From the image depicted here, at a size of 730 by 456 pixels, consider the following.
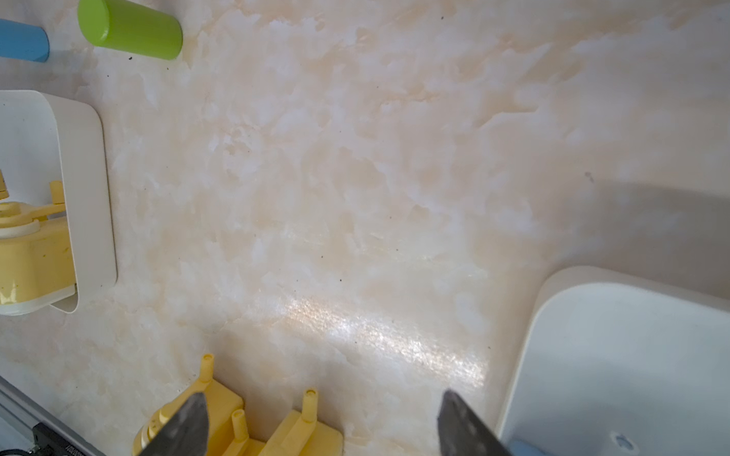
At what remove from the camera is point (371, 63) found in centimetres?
20.0

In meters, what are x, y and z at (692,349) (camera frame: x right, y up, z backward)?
(0.149, -0.052, -0.180)

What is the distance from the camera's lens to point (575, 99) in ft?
0.575

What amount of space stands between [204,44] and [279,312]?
0.627 ft

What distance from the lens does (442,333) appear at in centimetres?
22.1

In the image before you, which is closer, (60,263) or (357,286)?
(357,286)

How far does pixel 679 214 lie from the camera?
0.569 ft

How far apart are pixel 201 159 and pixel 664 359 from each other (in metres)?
0.298

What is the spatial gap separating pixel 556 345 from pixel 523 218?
0.217 ft

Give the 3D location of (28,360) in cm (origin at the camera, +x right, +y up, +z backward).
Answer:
(-46.0, -17.0, -41.8)

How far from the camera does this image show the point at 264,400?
0.929 feet

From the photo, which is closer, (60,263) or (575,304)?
(575,304)

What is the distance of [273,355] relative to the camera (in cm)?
27.0

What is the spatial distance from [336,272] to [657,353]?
16.9cm

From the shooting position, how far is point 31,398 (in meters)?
0.440

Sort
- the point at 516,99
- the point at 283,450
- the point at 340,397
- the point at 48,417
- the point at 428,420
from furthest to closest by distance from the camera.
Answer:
1. the point at 48,417
2. the point at 340,397
3. the point at 428,420
4. the point at 283,450
5. the point at 516,99

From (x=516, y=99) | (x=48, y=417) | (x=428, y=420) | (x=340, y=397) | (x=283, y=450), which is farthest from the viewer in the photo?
(x=48, y=417)

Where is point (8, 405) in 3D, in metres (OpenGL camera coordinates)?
(-0.553, -0.259, -0.471)

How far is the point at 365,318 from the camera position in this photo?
23.6cm

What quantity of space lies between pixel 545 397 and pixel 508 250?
0.080 meters

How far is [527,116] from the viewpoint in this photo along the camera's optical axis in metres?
0.183

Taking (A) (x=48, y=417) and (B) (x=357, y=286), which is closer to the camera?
(B) (x=357, y=286)
